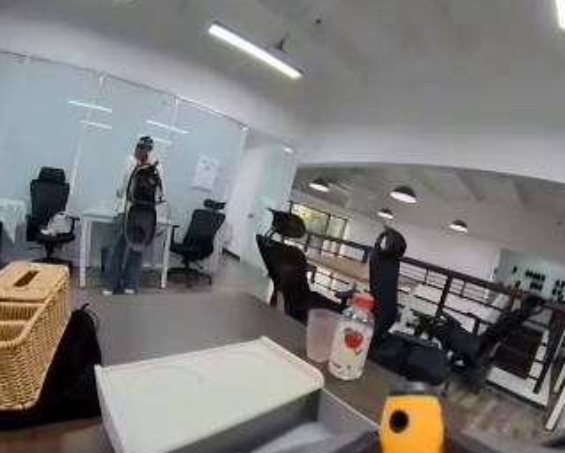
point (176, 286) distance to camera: 3.31 meters.
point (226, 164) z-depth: 4.41 meters.
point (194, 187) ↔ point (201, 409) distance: 4.15 meters.
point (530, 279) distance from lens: 3.18 meters.
